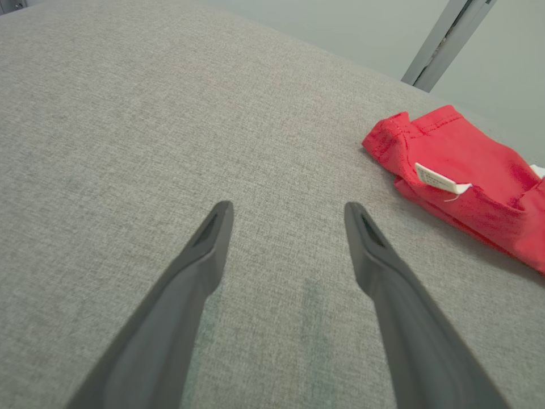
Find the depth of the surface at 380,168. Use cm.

20.3 centimetres, roughly.

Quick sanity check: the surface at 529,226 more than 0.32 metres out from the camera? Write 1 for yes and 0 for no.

0

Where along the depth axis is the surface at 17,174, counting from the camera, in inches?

Close to 5.4 inches.

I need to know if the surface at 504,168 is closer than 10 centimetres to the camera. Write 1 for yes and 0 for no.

0

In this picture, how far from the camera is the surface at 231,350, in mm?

Maybe 118 millimetres.

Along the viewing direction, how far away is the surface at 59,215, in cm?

13.0 centimetres or so.

